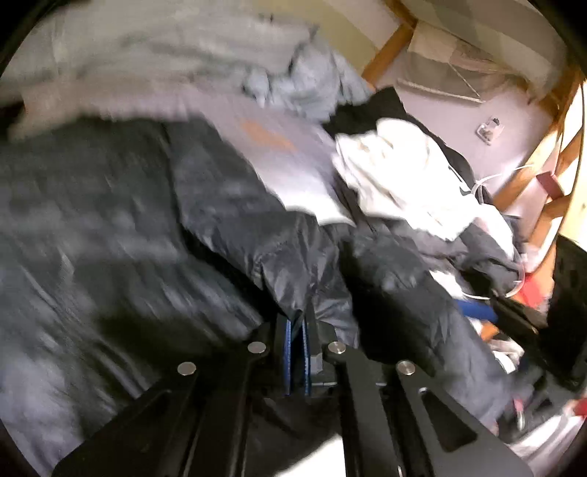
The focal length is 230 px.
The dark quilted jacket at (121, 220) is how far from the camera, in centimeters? 13.3 centimeters.
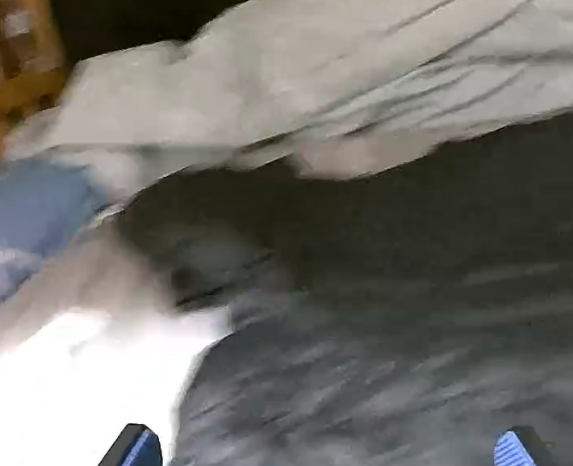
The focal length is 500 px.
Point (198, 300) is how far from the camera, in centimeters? 39.4 centimeters.
